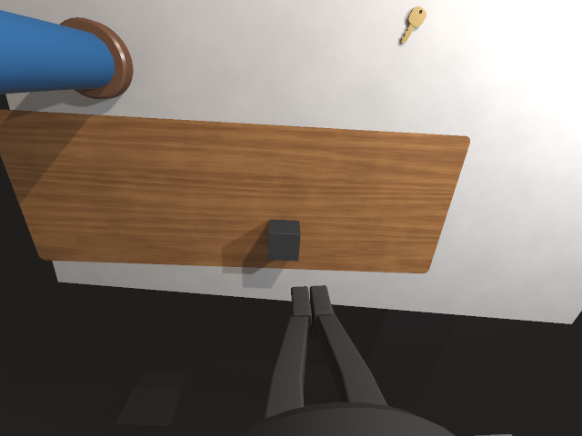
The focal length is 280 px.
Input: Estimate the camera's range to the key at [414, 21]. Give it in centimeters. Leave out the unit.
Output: 35.6
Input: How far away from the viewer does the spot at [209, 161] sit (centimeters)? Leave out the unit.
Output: 43.0
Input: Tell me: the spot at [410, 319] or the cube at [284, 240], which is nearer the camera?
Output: cube at [284, 240]
